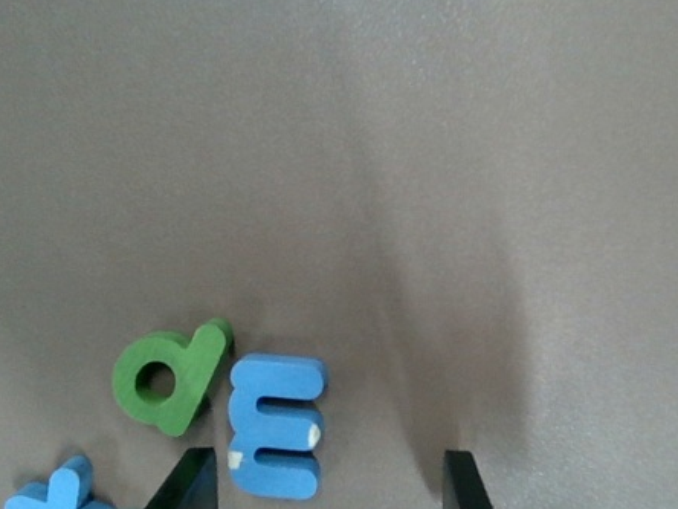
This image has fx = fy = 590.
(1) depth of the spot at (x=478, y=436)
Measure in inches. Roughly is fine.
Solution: 6
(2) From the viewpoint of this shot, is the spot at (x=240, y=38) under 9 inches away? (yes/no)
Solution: Yes.
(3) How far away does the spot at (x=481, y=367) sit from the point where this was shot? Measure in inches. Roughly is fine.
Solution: 6
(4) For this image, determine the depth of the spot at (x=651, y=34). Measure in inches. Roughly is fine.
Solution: 6
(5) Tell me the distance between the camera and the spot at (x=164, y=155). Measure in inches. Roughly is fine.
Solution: 6
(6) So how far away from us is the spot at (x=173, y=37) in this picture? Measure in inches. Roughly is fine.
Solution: 6
